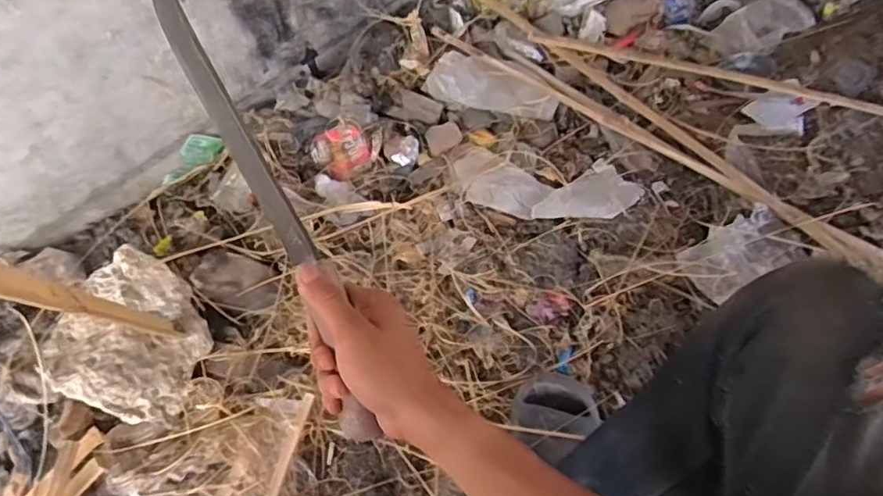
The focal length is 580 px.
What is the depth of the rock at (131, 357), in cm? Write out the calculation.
Edge pixels: (161, 260), (89, 407)
True size ~ 23.2 cm
Size in pixels = sqrt((161 - 89)**2 + (407 - 260)**2) = 164 px
Depth = focal length * true size / size in pixels = 580 * 23.2 / 164 = 82.0 cm
